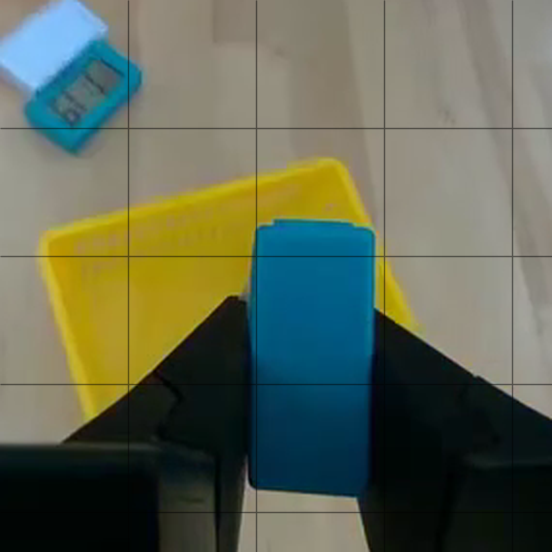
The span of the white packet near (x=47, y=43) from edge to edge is 3.8 centimeters.
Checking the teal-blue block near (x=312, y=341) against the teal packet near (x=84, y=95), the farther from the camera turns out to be the teal packet.
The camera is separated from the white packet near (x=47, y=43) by 35.6 centimeters.
